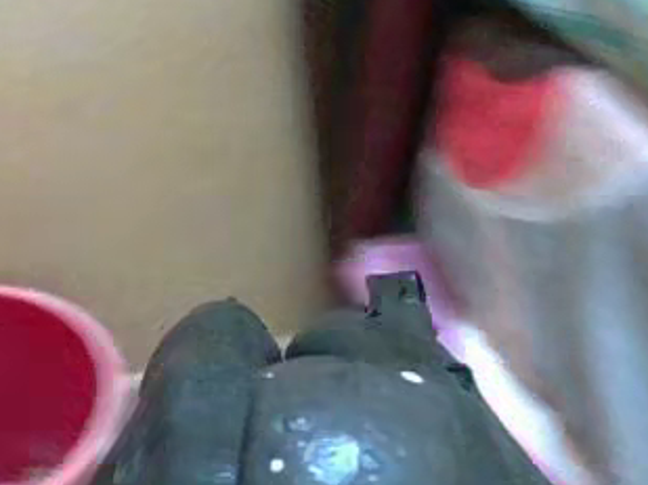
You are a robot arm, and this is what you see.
(1) Distance of the spot at 198,227 from the lens?
Solution: 85.4 cm
(2) Distance of the spot at 609,297 from the lens?
Solution: 52.6 cm
(3) Distance of the spot at 246,198 from the lens?
Solution: 85.6 cm
